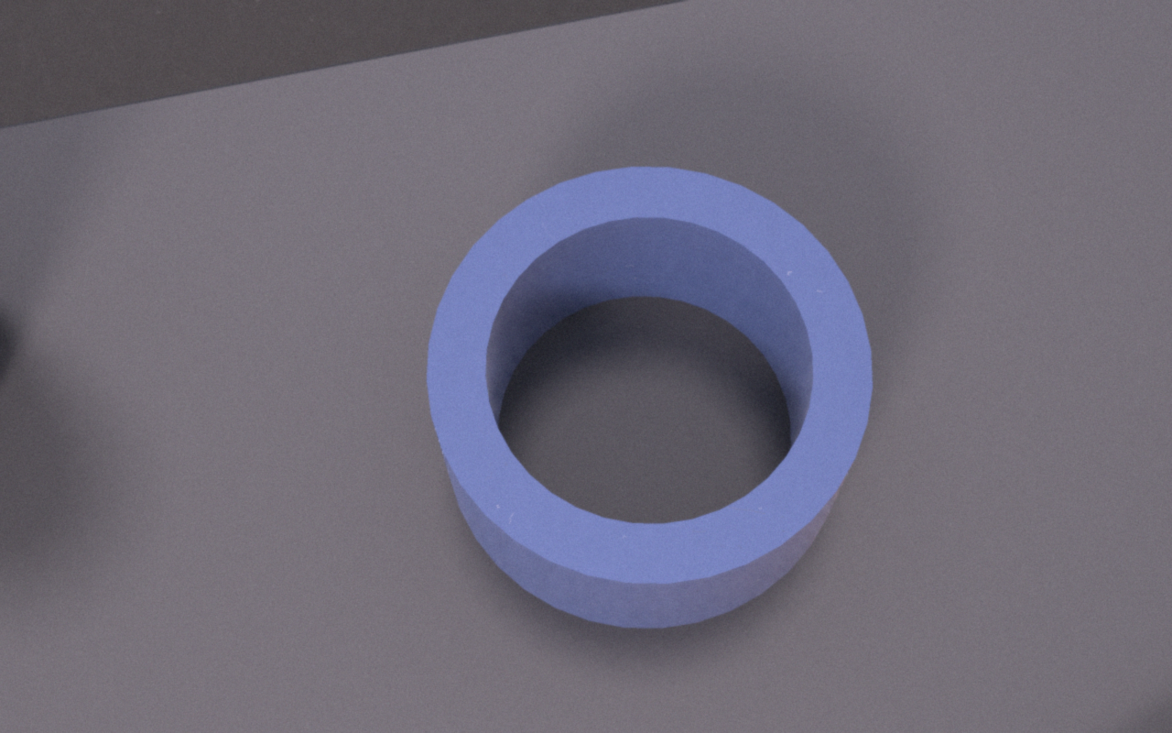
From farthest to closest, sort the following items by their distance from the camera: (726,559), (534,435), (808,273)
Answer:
1. (534,435)
2. (808,273)
3. (726,559)

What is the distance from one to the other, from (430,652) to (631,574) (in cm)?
6.9

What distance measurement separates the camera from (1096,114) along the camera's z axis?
456mm

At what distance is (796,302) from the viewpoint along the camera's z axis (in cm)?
38.5

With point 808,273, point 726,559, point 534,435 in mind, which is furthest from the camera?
point 534,435

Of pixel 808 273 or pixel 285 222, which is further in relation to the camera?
pixel 285 222

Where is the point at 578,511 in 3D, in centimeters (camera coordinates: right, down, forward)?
(-0.2, 3.3, 36.7)

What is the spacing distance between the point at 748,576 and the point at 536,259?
0.294 ft

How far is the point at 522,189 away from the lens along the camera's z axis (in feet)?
1.475

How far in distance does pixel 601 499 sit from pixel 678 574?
0.060 metres

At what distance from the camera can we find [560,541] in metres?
0.365

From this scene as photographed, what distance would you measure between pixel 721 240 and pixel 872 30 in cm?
10.9

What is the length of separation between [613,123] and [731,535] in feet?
0.465

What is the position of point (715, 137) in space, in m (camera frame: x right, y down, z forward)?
(0.036, -0.063, 0.455)

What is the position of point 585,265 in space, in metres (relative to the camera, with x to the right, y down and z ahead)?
(0.000, -0.025, 0.412)

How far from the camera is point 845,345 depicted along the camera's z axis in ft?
1.249

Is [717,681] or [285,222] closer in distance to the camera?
[717,681]

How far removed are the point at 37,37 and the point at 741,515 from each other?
1.162 m

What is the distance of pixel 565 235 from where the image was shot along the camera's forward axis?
1.285ft

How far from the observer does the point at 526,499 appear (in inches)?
14.50

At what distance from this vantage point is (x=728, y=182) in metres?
0.396

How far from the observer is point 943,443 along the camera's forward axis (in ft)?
1.386

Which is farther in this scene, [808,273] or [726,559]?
[808,273]
